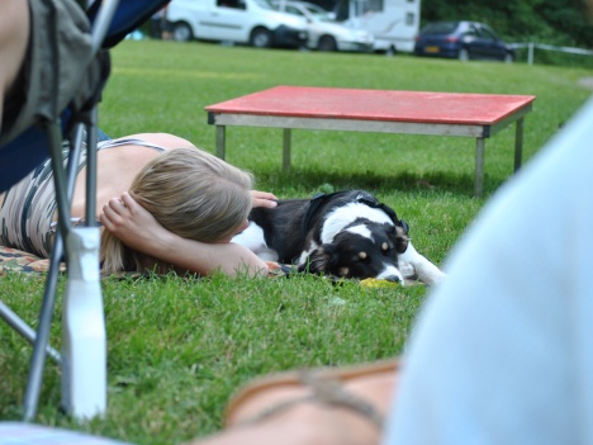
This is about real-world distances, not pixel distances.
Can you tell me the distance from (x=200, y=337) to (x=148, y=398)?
1.45ft

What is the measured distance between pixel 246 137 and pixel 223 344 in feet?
22.3

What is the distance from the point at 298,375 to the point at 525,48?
33.8m

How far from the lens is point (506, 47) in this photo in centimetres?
3193

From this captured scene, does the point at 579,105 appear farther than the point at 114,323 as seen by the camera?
Yes

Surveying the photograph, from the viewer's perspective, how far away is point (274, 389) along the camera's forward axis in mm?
1339

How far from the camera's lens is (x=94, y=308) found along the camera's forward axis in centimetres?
223

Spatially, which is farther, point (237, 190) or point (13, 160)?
point (237, 190)

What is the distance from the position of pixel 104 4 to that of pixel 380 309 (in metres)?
1.39

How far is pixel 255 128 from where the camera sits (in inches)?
407

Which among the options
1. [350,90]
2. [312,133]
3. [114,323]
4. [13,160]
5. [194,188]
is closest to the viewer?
[13,160]

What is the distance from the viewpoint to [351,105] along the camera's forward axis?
21.6 feet

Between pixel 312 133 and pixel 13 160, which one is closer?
pixel 13 160

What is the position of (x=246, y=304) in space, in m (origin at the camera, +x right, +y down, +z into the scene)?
(-0.14, 0.23, 3.20)

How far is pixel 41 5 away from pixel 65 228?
0.46 meters

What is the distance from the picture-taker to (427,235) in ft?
15.8

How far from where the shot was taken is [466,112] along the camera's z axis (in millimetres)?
6331

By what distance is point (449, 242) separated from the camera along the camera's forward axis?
4.68 m

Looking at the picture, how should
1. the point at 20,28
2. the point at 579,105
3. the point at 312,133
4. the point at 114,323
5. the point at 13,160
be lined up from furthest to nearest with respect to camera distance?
the point at 579,105, the point at 312,133, the point at 114,323, the point at 13,160, the point at 20,28

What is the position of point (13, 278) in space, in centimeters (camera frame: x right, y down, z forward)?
(-85, 17, 345)

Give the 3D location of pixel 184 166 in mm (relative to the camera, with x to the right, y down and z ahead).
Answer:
(-369, -184, 3801)

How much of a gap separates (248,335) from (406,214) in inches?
96.8

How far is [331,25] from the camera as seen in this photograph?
105ft
